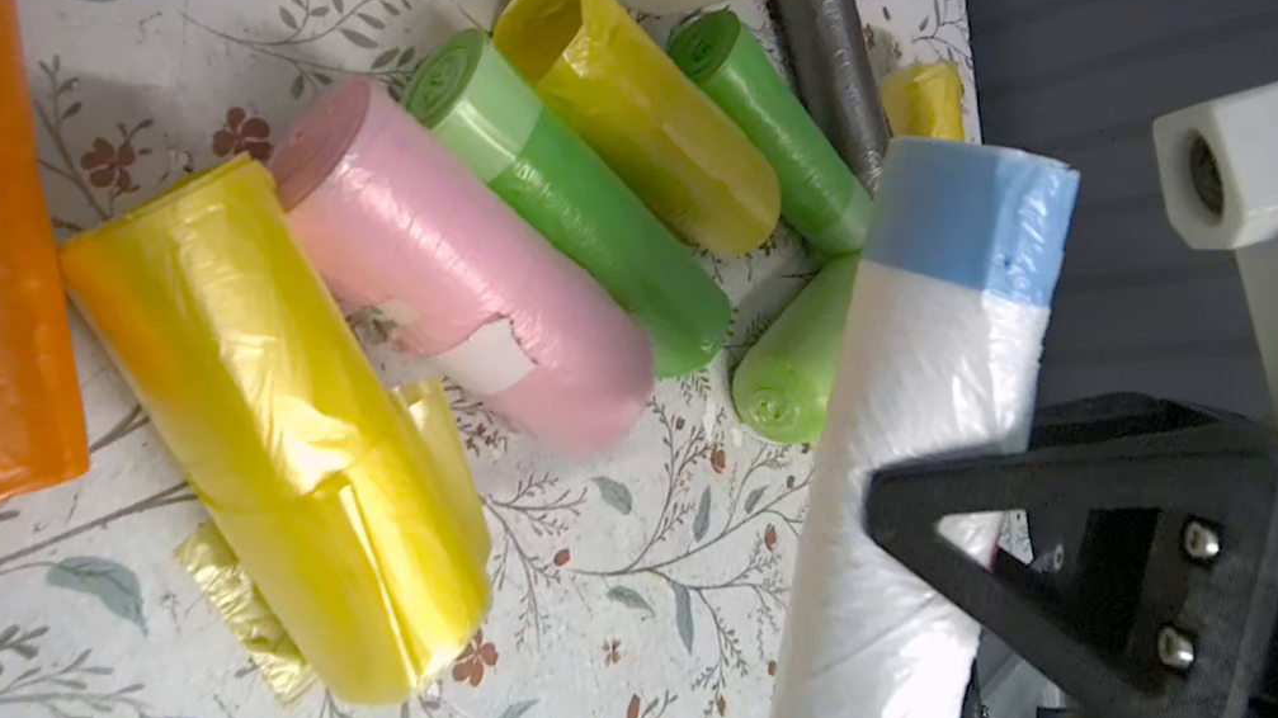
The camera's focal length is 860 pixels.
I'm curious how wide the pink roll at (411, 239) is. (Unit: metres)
0.048 m
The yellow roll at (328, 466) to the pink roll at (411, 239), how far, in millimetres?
59 mm
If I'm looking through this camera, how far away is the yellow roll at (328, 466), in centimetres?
19.8 cm
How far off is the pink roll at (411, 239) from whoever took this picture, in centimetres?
22.4 cm
